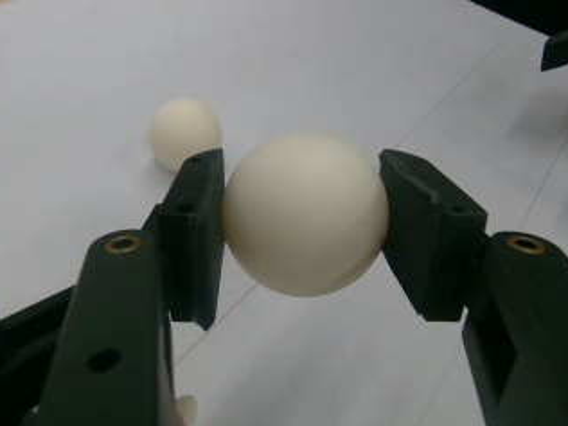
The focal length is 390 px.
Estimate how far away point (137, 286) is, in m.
0.065
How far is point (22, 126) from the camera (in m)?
0.228
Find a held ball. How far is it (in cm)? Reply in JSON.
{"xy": [306, 214], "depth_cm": 9.1}
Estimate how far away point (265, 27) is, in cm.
33.4
